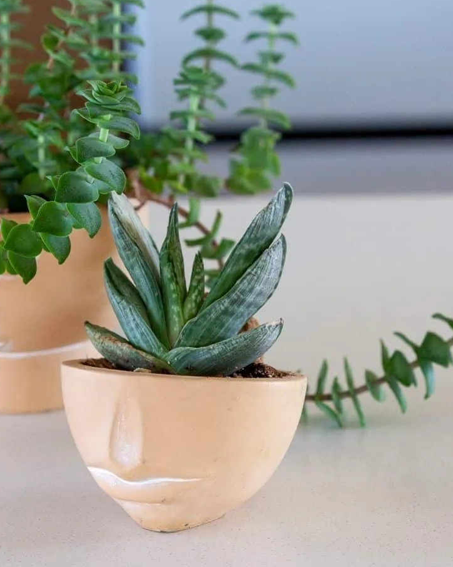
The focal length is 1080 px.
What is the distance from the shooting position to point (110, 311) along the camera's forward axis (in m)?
0.67

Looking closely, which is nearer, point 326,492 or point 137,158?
point 326,492

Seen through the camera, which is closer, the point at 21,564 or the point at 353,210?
the point at 21,564

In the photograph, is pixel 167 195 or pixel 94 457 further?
pixel 167 195

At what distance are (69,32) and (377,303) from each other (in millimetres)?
348

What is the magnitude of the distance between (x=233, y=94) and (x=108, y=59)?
6.69ft

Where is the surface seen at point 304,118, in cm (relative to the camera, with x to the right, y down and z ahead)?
(19, -41, 269)

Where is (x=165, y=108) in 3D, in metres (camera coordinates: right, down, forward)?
(-0.15, -0.44, 2.69)

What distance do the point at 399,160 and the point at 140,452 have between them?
2.24 metres

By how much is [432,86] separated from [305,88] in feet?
1.02

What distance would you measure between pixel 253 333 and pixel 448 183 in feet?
7.31

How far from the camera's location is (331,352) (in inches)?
31.3

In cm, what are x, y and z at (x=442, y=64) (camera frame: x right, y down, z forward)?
(53, -54, 266)

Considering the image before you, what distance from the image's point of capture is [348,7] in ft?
8.61

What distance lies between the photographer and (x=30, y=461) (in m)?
0.63

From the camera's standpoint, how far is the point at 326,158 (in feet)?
8.74

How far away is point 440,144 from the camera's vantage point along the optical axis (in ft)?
8.88

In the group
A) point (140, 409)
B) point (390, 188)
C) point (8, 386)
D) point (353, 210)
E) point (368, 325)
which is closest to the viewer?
point (140, 409)

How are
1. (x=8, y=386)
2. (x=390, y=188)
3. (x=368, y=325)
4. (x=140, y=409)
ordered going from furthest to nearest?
(x=390, y=188), (x=368, y=325), (x=8, y=386), (x=140, y=409)

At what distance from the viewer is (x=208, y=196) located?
0.77 meters

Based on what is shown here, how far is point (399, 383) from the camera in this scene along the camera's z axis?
68cm

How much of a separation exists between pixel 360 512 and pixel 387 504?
2cm

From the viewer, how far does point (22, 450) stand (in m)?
0.65
